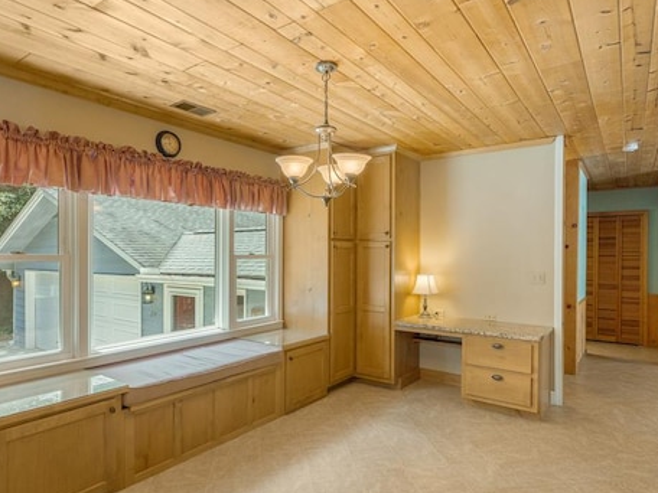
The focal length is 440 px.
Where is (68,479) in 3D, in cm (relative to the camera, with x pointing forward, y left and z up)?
(222, 135, -121)

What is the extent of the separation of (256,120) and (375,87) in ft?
3.67

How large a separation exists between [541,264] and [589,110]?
1434 millimetres

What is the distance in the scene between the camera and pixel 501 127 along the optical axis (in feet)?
12.1

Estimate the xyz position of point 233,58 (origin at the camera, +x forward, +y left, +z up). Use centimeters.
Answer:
(238, 52, 102)

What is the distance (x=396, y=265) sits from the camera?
4278mm

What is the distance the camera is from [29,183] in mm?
2506

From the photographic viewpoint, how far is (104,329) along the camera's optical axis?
307 cm

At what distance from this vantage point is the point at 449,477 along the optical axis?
2.65 m

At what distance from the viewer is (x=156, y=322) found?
11.3ft

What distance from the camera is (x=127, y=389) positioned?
250 cm

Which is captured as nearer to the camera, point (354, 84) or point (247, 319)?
point (354, 84)

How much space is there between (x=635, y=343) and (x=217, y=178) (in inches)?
255

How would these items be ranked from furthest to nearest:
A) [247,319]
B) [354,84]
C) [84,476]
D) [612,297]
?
[612,297], [247,319], [354,84], [84,476]

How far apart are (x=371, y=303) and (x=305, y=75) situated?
2453 mm

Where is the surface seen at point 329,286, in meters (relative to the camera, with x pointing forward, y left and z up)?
(4.13, -0.01, -0.38)

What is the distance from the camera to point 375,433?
3.30 m

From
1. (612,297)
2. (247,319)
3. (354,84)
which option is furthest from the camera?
(612,297)

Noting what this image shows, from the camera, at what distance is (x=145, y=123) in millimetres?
3232

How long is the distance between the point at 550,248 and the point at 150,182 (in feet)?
11.4

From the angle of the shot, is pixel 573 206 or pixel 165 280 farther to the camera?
pixel 573 206

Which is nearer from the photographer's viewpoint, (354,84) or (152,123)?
(354,84)

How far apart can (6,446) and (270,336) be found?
222cm
